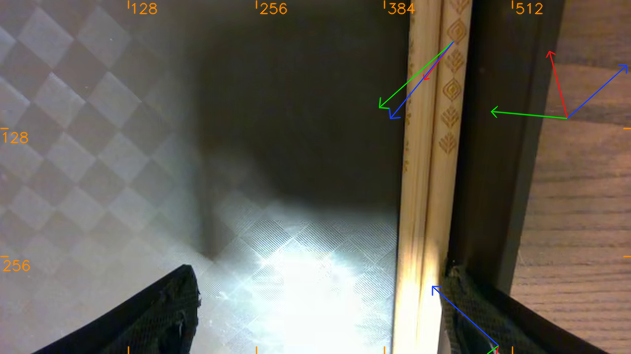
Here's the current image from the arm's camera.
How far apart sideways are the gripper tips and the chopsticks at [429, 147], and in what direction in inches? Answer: right by 1.3
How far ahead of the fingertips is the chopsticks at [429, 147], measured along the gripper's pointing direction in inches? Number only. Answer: 0.5
